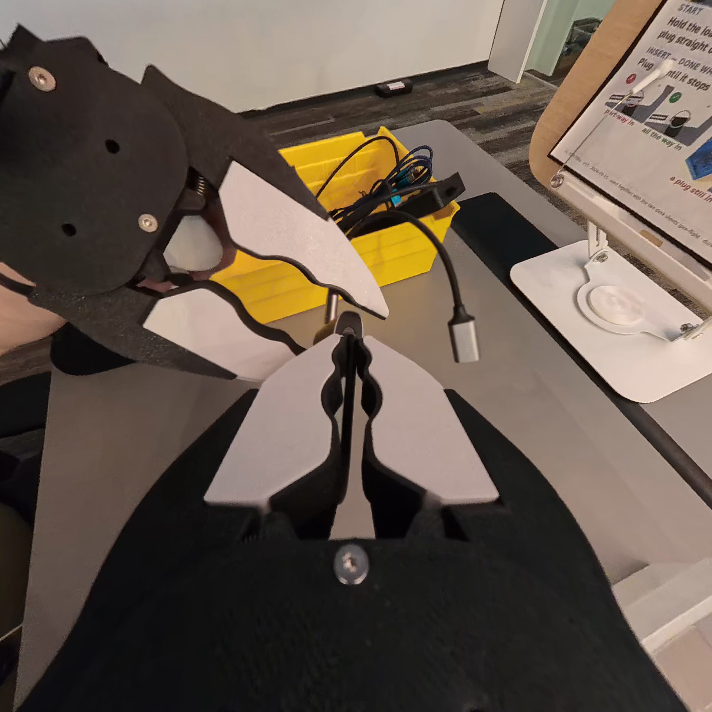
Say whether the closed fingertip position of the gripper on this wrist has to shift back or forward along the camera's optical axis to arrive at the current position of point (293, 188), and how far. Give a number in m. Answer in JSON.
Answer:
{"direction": "back", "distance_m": 0.027}

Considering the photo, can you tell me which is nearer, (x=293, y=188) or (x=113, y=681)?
(x=113, y=681)

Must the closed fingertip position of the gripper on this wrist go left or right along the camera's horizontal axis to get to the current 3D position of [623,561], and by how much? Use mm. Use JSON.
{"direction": "right", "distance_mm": 227}

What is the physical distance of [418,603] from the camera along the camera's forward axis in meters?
0.046

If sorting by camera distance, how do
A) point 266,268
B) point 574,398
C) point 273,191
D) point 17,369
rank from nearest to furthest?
point 273,191, point 266,268, point 574,398, point 17,369

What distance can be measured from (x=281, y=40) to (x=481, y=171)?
246.1 cm

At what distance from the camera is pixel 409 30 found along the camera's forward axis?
2.277 m

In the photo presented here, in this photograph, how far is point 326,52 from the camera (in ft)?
7.139

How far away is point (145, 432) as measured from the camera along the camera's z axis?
321 mm

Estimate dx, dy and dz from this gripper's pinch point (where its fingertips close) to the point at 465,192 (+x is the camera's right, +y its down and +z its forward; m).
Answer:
(0.192, -0.278, 0.376)

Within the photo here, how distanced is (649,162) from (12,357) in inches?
76.51

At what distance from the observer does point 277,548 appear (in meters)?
0.052

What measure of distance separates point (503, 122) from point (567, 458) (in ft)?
9.006

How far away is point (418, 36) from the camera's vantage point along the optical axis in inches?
91.85

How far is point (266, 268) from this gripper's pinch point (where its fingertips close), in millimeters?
202

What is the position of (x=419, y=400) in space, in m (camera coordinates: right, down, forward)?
(0.019, 0.014, 0.091)

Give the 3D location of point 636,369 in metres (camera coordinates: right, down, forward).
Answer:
(0.318, 0.015, 0.338)

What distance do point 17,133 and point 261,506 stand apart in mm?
128

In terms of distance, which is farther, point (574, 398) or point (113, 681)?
point (574, 398)

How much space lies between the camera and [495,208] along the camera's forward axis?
495 mm

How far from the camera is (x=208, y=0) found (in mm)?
1785

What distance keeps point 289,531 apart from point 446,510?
0.032 metres

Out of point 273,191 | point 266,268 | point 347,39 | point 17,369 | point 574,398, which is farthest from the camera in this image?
point 347,39

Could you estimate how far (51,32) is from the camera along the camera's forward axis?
65.04 inches

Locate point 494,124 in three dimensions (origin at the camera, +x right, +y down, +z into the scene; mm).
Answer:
(1003, -1682, 2169)

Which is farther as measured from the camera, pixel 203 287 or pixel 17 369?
pixel 17 369

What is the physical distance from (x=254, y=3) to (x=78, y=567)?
2.902 metres
